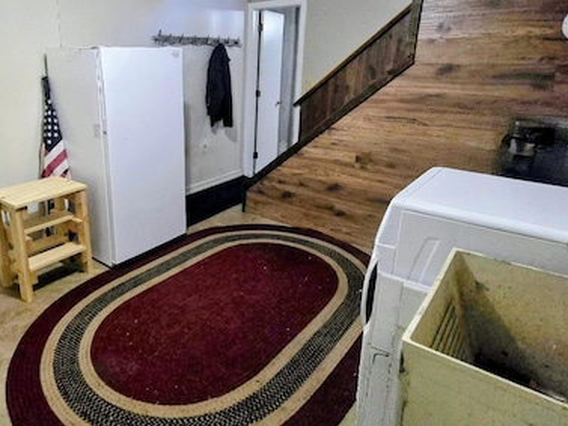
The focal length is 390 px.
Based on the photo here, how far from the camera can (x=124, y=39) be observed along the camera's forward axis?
9.86 feet

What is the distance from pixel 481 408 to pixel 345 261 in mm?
2357

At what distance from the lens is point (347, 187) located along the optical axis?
329cm

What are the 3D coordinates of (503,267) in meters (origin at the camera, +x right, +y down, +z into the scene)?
(0.51, 0.12, 1.11)

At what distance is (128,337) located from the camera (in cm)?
208

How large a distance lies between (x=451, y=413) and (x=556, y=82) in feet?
7.96

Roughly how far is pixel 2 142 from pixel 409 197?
2594 mm

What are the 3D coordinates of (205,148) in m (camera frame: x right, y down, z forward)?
(-0.92, -0.76, 4.30)

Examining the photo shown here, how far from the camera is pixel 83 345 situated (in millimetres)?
1984

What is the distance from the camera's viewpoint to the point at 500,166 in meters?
2.74

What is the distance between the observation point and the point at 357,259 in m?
3.14

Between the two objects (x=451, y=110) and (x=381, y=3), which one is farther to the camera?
(x=381, y=3)

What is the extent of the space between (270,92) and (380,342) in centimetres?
384

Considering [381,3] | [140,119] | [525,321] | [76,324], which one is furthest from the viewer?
[381,3]

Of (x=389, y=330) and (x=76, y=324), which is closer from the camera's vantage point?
(x=389, y=330)

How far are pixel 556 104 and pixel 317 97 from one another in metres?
1.99

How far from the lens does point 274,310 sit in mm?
2448

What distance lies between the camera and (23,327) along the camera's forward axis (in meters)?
2.04

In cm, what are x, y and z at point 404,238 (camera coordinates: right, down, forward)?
(34, 6, 128)

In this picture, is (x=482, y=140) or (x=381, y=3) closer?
(x=482, y=140)

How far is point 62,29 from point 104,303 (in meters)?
2.02

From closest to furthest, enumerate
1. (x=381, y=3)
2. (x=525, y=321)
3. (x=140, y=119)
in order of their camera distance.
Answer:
(x=525, y=321) → (x=140, y=119) → (x=381, y=3)

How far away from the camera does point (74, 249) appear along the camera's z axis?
2441 millimetres
